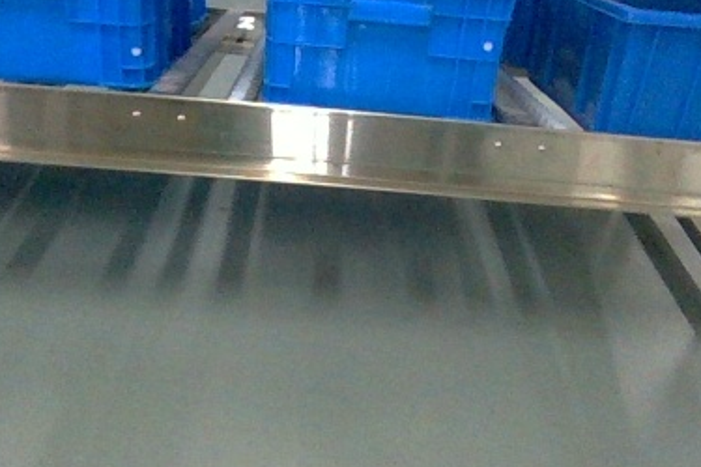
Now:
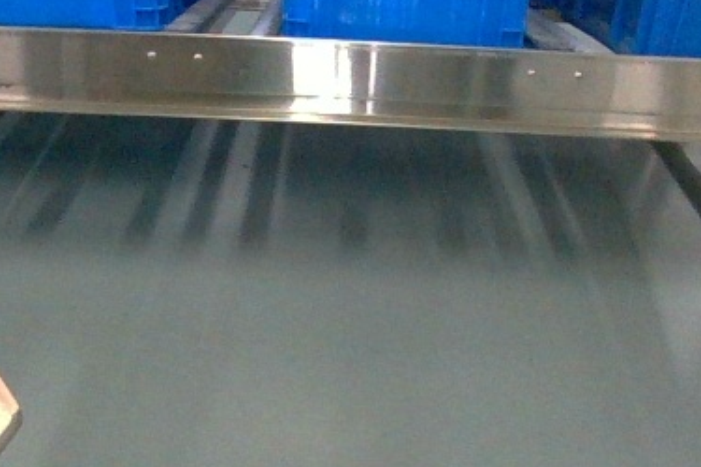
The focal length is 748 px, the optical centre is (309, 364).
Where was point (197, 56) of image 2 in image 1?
[180, 118]
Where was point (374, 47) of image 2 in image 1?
[351, 116]
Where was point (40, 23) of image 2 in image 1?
[27, 78]
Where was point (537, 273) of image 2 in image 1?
[501, 325]
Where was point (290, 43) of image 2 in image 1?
[270, 109]
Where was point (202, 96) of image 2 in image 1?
[184, 151]
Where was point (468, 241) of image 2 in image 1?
[436, 292]
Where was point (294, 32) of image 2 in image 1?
[274, 97]
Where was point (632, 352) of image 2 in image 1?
[589, 404]
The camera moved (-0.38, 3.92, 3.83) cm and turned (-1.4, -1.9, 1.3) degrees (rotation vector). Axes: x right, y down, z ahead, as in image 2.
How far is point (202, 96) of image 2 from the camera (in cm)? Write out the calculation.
Same point in image 1: (184, 151)
Lens distortion: small
Without the rotation = (184, 151) rotated by (1.4, 1.9, -1.3) degrees = (204, 135)
Parallax in y = 135 - 96 = 39 px
Pixels from centre = 135 - 364 = -229 px
Depth = (focal length * move down - pixels from centre * move ahead) / parallax = (748 * 3.92 - (-229) * 3.83) / 39 = (2932.16 - (-877.07)) / 39 = 3809.23 / 39 = 97.7 cm
